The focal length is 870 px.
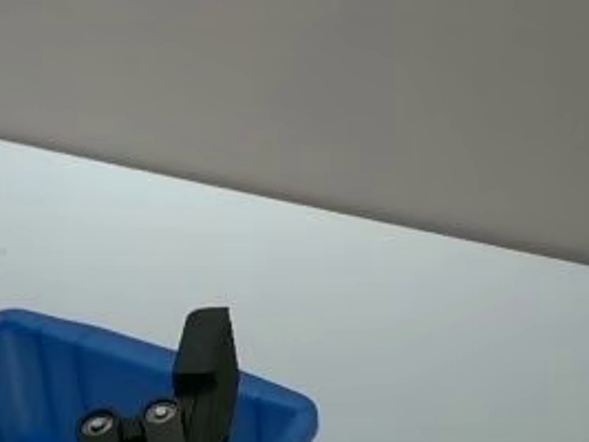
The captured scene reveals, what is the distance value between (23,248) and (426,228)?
28.8cm

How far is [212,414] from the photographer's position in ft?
0.511

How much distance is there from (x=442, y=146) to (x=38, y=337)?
30.1 cm

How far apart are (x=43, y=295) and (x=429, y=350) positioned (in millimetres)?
252

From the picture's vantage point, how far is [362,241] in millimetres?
630

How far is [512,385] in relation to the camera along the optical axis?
50.0 centimetres

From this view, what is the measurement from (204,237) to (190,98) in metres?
0.119

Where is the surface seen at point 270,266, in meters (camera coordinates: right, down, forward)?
(-0.015, 0.029, 0.611)

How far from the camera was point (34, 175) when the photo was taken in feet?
2.399

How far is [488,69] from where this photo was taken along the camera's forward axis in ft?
1.865

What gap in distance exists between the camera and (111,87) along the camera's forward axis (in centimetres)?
72.2

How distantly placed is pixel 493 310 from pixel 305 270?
13.0 centimetres

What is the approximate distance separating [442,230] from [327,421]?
0.206 metres

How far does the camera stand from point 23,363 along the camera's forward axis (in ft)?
1.506

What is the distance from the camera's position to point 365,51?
1.983 ft

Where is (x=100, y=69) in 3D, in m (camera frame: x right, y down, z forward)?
(-0.157, -0.124, 0.718)

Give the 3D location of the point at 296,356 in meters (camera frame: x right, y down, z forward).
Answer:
(0.003, 0.079, 0.532)

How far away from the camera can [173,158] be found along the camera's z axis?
0.727 metres
